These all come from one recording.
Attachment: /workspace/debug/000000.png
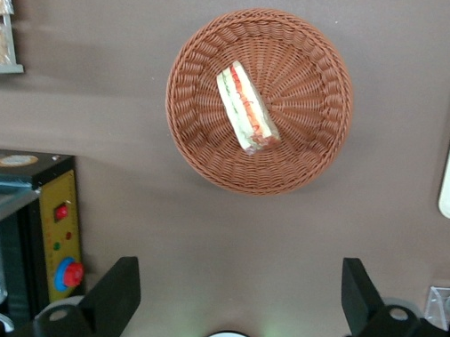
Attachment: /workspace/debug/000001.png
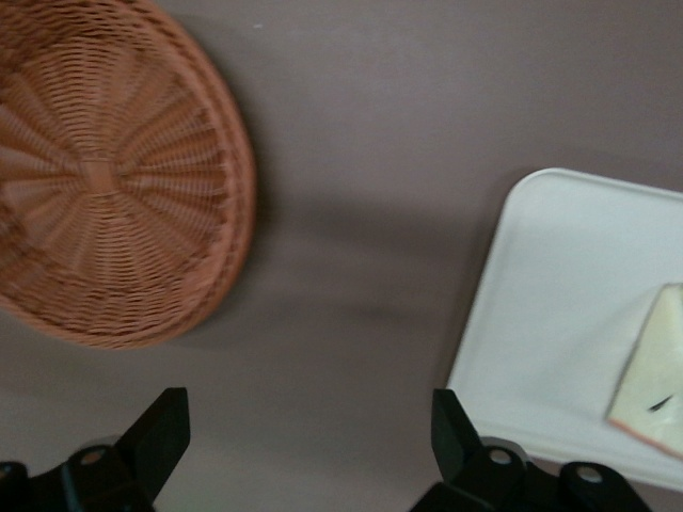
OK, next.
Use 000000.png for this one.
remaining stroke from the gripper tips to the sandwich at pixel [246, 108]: 35.1 centimeters
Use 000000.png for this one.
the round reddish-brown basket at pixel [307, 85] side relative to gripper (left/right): right
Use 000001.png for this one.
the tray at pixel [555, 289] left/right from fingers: 19.5 centimeters right
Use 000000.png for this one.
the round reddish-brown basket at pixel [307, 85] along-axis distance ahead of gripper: 43.1 centimeters
